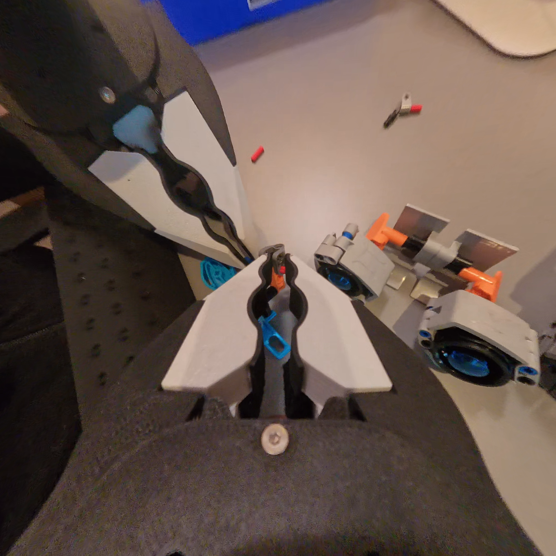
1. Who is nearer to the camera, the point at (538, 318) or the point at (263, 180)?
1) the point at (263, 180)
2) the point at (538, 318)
2) the point at (538, 318)
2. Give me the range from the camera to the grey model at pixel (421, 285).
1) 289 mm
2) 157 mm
2) 157 mm
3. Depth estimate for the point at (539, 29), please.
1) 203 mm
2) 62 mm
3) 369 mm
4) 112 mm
1) 203 mm
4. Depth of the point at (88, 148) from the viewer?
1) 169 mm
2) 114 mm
2) 114 mm
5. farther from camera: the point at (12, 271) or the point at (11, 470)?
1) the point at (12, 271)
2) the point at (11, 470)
1) the point at (12, 271)
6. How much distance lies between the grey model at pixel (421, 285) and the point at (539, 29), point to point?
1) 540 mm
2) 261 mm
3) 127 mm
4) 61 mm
2) 261 mm
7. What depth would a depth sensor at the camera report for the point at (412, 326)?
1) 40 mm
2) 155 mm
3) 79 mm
2) 155 mm
